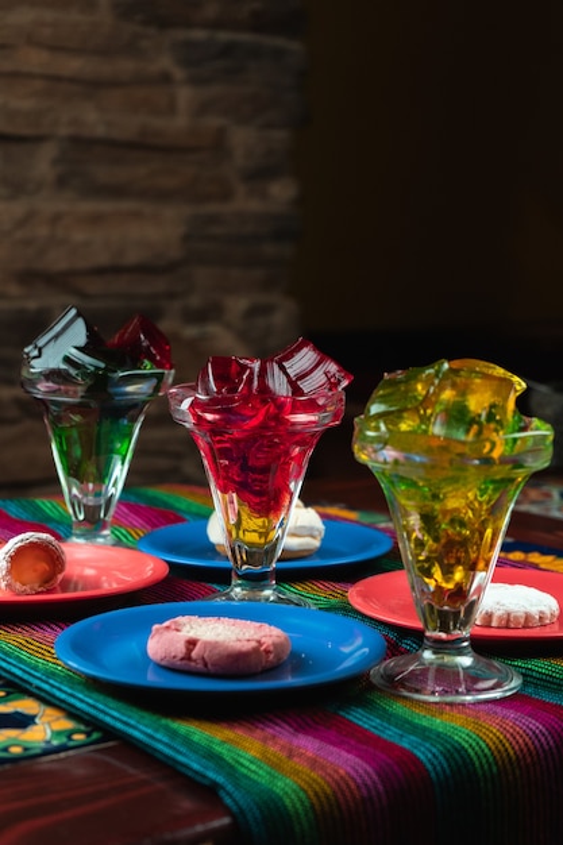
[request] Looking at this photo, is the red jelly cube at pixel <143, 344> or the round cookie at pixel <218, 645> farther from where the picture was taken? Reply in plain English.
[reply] The red jelly cube, by depth.
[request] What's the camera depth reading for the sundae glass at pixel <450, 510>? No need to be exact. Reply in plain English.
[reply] Around 98 cm.
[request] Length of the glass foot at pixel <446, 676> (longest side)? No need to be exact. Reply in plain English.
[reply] Roughly 8 cm at its longest.
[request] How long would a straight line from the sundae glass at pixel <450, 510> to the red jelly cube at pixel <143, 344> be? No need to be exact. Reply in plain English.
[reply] Roughly 41 cm in a straight line.
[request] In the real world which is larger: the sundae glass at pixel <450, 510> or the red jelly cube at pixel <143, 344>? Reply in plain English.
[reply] It's the sundae glass.
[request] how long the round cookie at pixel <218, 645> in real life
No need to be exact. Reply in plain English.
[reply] I'd guess 7 cm.
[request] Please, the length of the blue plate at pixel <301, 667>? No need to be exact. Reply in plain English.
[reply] 17 cm end to end.
